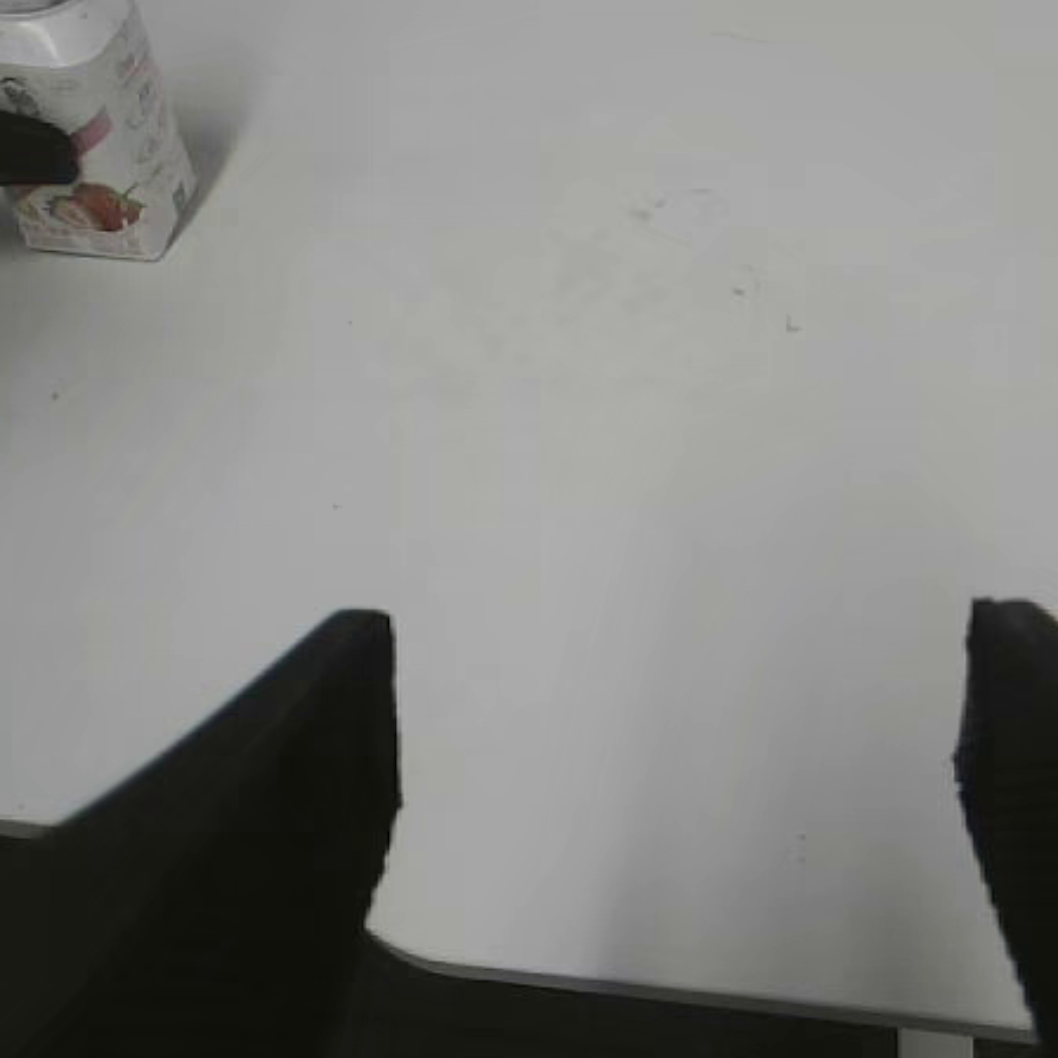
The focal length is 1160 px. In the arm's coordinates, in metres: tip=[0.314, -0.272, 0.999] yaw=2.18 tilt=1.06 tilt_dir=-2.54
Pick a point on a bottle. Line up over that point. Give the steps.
Bottle: pixel (100, 123)
Going straight down, the gripper lands: below the picture
Gap right in the picture: about -0.205 m
Gap up in the picture: about 0.302 m
Picture right, in the arm's axes = (cos(yaw), sin(yaw)) = (cos(2.18), sin(2.18)) = (-0.572, 0.820)
Picture up, in the arm's axes = (-sin(yaw), cos(yaw)) = (-0.820, -0.572)
Move = gap right * picture right + gap up * picture up = -0.205 * (-0.572, 0.820) + 0.302 * (-0.820, -0.572) = (-0.130, -0.341) m
Target = tip + move = (0.314, -0.272) + (-0.130, -0.341) = (0.184, -0.613) m
Length of the move = sqrt((-0.130)^2 + (-0.341)^2) = 0.365 m
Lined up already (within 0.02 m)? 0.365 >= 0.02, so no
